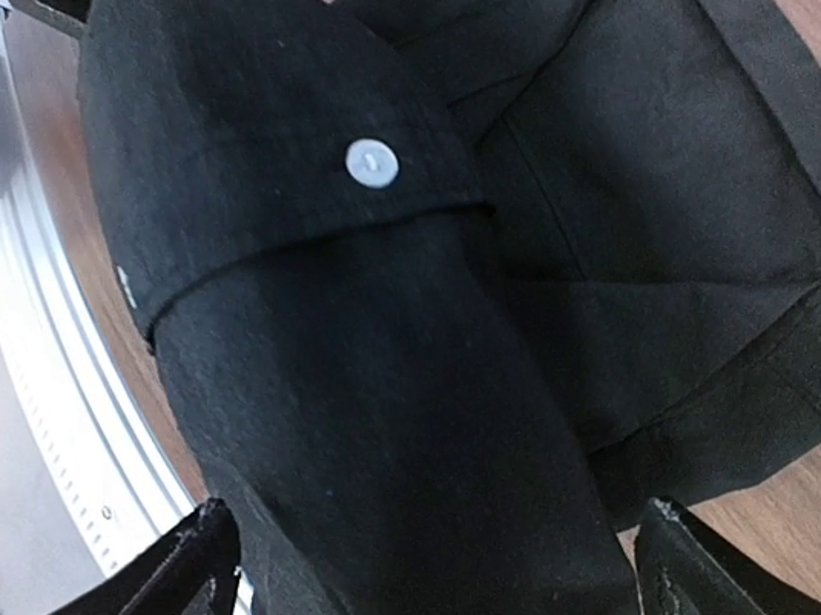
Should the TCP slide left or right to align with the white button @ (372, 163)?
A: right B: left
B
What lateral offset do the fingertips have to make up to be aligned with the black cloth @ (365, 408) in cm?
left: 1.4 cm
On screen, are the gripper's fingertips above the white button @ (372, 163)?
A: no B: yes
A
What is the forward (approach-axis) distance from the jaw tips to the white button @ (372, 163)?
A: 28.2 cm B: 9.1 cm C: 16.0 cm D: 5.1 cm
D
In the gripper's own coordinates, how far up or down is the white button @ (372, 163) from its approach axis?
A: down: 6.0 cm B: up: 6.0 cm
B
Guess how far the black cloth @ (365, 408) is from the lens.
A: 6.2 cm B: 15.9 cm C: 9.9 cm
C
